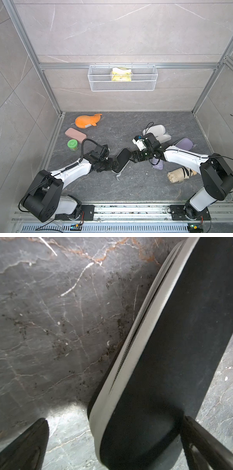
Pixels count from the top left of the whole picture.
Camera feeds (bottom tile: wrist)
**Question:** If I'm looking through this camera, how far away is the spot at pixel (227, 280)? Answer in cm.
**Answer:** That's 9.5 cm.

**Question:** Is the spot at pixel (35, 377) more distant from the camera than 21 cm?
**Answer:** no

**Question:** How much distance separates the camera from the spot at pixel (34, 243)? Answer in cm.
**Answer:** The camera is 8.3 cm from the spot at pixel (34, 243).

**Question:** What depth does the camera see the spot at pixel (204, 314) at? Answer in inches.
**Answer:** Depth: 3.5 in.

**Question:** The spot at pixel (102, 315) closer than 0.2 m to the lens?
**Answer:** yes

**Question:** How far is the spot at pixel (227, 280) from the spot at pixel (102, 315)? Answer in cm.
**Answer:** Roughly 8.9 cm.

